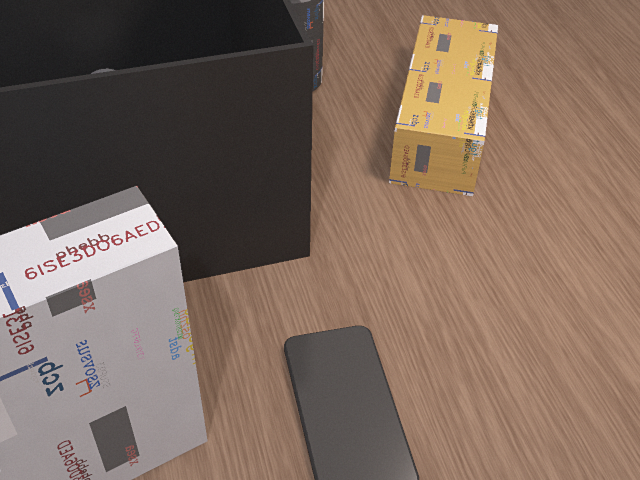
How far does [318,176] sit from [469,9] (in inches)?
14.57

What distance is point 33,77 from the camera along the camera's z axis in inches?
34.05

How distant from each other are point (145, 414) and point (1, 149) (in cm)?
20.7

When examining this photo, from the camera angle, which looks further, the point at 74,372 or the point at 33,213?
the point at 33,213

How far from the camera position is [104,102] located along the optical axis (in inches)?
22.22

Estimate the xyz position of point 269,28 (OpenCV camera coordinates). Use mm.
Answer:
(-42, -177, 690)

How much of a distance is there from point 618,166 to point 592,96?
11.7 centimetres

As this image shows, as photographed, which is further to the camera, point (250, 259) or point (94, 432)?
point (250, 259)

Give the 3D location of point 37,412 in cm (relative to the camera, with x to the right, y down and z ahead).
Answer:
(-16.6, 10.1, 48.4)

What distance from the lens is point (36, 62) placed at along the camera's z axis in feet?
2.80

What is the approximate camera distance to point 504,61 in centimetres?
95.8

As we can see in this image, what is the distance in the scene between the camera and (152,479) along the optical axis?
588 mm

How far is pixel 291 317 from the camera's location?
2.268 feet

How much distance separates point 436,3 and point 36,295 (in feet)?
2.48

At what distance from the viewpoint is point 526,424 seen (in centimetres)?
62.5

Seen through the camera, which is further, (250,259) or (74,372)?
(250,259)

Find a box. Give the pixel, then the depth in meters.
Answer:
[445,106], 0.781 meters

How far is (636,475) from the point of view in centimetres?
59.7
